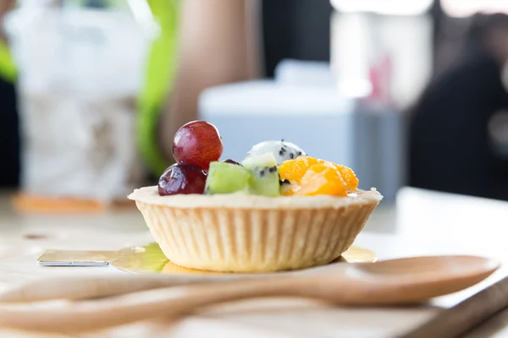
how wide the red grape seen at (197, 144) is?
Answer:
0.020 metres.
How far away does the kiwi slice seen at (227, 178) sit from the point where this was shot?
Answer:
0.417 metres.
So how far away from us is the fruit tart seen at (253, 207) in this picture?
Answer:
0.410 metres.
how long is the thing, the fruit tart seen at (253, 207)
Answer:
0.092 metres.
